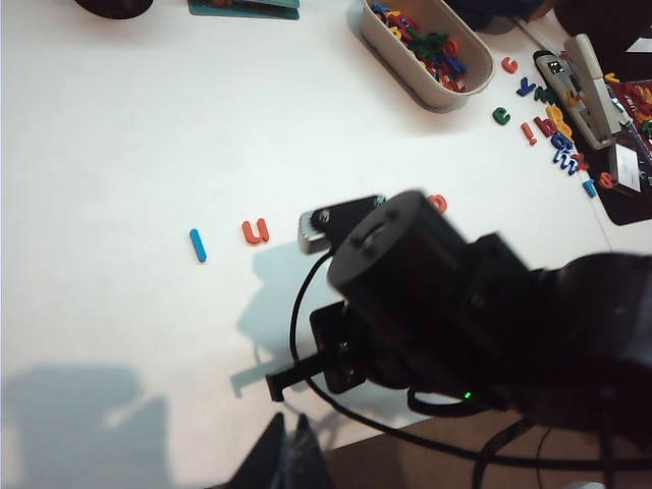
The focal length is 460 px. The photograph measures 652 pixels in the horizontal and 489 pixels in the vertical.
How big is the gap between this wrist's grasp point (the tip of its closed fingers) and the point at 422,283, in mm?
113

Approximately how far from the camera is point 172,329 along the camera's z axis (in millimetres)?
395

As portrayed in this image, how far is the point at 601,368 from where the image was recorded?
0.161 meters

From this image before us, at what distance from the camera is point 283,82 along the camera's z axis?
0.527 m

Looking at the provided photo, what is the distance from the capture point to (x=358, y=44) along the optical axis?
58.6 centimetres

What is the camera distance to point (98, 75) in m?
0.457

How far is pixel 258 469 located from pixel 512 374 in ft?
0.483

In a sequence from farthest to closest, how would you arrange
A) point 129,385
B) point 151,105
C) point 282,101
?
point 282,101
point 151,105
point 129,385

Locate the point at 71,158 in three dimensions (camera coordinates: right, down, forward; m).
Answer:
(-0.237, -0.079, 0.420)

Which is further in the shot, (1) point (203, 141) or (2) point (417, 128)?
(2) point (417, 128)

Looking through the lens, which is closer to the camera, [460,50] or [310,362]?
[310,362]

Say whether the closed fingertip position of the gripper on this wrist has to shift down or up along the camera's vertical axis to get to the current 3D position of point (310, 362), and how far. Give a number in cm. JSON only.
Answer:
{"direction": "down", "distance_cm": 3.7}

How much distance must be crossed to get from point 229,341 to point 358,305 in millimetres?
229

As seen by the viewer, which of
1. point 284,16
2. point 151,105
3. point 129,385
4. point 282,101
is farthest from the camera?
point 284,16

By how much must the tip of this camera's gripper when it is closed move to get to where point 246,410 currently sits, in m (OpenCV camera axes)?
(-0.066, 0.101, 0.297)

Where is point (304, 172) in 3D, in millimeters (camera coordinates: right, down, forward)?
(-33, -78, 493)

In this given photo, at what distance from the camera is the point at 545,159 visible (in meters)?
0.623

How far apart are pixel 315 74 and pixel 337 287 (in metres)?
0.402

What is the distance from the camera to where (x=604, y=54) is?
29.44 inches

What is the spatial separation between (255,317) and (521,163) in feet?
1.324

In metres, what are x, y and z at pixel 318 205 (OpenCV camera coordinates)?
(-0.017, -0.043, 0.485)

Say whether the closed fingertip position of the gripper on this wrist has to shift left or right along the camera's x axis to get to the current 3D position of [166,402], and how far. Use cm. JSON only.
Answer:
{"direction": "left", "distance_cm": 12.6}

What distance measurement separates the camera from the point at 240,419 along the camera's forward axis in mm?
388

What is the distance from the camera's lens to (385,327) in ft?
0.690

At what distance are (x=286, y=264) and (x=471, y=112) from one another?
0.337 meters

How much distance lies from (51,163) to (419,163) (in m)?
0.378
